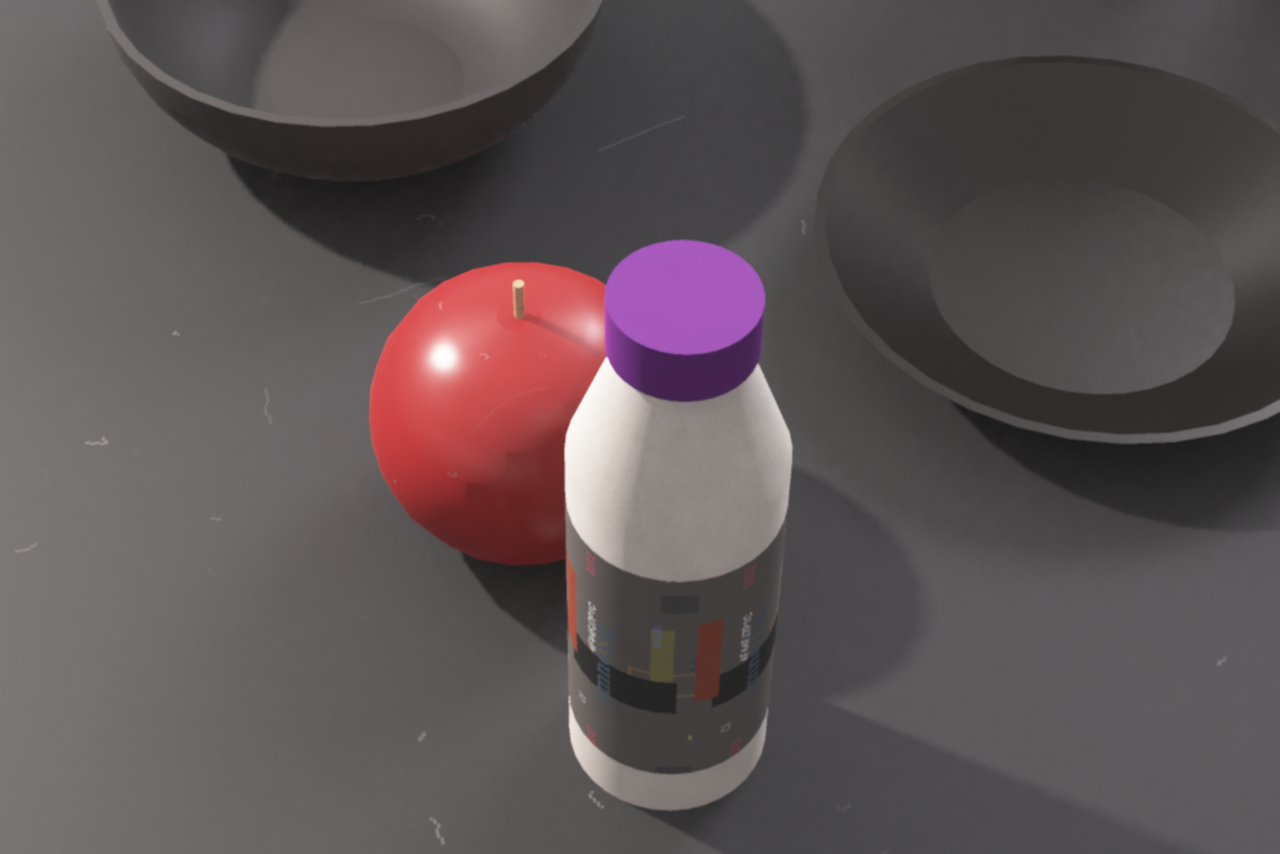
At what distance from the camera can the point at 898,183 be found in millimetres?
643

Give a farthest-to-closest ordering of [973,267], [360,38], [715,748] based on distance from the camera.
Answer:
[360,38], [973,267], [715,748]

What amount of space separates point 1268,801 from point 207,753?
244 mm

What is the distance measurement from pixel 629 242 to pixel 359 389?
0.09 meters

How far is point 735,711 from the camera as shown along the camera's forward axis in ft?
1.64

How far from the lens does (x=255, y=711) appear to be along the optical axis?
1.766 ft

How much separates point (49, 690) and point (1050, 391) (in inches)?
10.37

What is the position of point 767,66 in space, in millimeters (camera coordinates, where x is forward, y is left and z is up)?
(695, -39, 109)

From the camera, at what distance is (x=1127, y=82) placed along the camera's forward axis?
66.2cm

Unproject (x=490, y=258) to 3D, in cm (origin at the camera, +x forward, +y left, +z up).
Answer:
(63.9, 4.2, 4.7)

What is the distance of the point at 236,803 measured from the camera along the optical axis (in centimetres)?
52.2

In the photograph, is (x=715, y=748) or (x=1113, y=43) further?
(x=1113, y=43)

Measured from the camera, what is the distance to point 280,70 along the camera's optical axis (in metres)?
0.69

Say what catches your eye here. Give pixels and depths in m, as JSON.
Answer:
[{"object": "bottle", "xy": [675, 532], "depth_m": 0.447}]

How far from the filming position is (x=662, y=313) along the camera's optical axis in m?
0.43

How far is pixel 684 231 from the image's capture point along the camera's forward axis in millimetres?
647

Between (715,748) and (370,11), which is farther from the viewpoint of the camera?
(370,11)

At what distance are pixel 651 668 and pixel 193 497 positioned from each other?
6.13 inches
